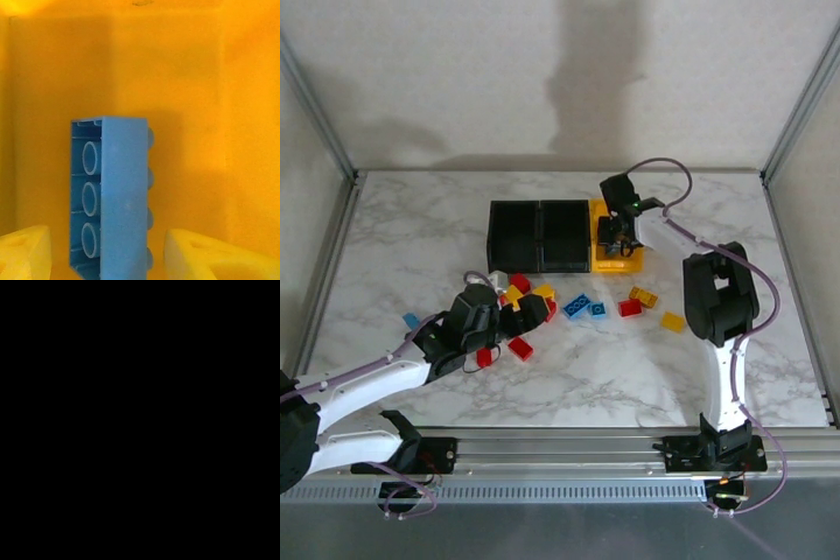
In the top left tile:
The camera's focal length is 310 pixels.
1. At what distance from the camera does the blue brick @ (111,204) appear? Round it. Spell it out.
eleven centimetres
